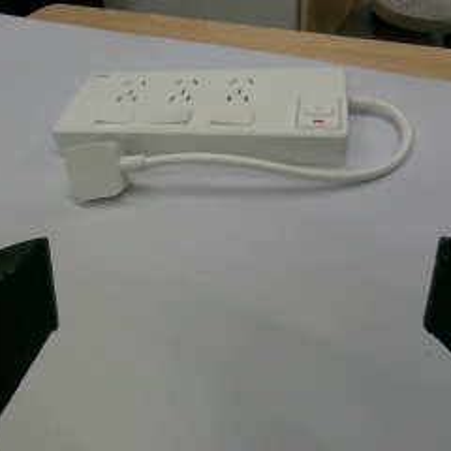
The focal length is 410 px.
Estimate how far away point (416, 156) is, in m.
0.27
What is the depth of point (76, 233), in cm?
26.2
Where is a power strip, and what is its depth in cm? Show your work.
Location: (254, 117)
Opposite edges: (55, 139), (402, 115)
Size in the image = sqrt((402 - 55)^2 + (139 - 115)^2) = 348 px
True size ≈ 25.4 cm
Depth = focal length * true size / size in the image = 410 * 25.4 / 348 = 29.9 cm
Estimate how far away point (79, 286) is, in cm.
23.3
